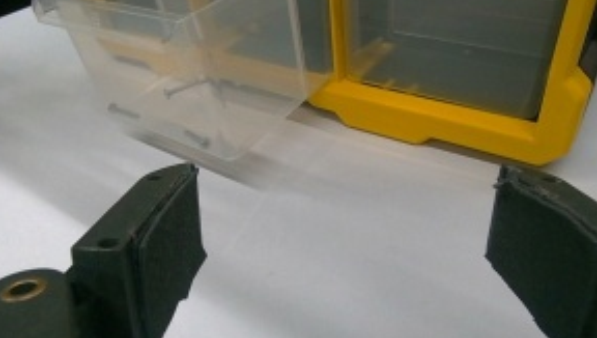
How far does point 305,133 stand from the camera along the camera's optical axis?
0.29m

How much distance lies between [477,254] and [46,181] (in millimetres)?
253

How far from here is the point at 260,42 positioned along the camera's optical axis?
22.5cm

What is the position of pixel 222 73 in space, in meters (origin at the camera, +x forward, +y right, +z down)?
(0.212, -0.035, -0.044)

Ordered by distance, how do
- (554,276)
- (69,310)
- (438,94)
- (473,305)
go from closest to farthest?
(69,310) → (554,276) → (473,305) → (438,94)

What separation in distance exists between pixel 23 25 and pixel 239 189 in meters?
0.43

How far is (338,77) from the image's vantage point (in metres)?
0.28

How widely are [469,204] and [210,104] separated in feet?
0.45

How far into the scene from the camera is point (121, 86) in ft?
0.85

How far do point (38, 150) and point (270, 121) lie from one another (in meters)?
0.17

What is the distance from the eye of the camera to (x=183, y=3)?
0.953ft

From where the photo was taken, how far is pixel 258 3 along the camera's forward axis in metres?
0.21

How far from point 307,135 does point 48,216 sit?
0.517ft

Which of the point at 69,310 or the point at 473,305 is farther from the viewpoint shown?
the point at 473,305

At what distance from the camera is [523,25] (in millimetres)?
203

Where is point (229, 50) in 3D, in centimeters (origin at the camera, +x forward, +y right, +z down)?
(21.0, -3.2, -5.4)

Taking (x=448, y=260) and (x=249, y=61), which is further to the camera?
(x=249, y=61)

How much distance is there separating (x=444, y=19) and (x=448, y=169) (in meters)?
0.08

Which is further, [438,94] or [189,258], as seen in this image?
[438,94]

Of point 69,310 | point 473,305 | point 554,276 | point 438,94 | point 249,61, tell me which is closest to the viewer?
point 69,310

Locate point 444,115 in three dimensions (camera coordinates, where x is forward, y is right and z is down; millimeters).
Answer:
(244, 80, -29)

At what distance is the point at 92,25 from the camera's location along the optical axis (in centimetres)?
22.5

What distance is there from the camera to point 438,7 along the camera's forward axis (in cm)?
22.4
